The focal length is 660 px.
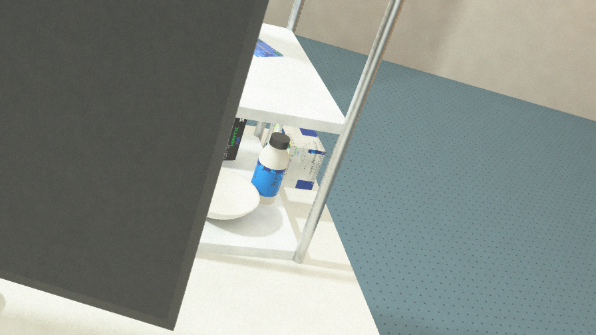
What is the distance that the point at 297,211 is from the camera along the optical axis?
3.493ft

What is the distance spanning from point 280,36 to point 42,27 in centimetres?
61.0

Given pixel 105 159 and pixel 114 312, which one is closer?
pixel 105 159

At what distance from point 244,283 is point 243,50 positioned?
459mm

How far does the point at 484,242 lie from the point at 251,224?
1.677 m

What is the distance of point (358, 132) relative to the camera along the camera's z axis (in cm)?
296.0

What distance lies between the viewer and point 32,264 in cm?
59.7

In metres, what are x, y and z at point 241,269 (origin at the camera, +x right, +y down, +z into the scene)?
(-0.078, 0.139, 0.897)

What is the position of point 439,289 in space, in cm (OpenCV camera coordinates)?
(45.1, 39.0, 210.1)

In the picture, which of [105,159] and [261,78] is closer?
[105,159]

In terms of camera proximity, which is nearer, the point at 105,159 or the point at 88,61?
the point at 88,61

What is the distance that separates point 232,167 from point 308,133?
0.485 feet

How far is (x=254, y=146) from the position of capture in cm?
117.8

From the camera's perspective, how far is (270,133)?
118.9cm

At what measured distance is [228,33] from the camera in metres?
0.479

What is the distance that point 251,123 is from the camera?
2715mm

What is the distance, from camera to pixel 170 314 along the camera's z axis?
60.9 centimetres
